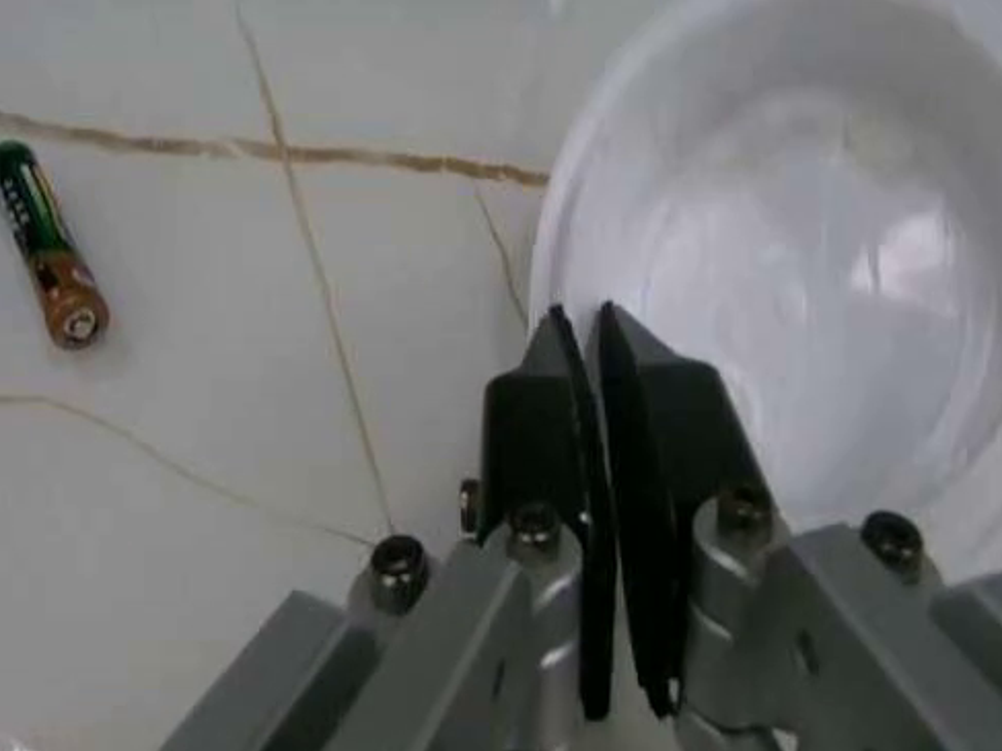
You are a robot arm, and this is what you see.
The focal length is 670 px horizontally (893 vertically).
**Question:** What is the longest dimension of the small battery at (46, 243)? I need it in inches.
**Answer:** 1.7 in

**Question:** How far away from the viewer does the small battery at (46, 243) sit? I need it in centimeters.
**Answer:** 12.9 cm

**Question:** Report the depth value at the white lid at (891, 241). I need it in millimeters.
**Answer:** 140 mm

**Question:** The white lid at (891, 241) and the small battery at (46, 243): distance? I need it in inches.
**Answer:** 6.8 in

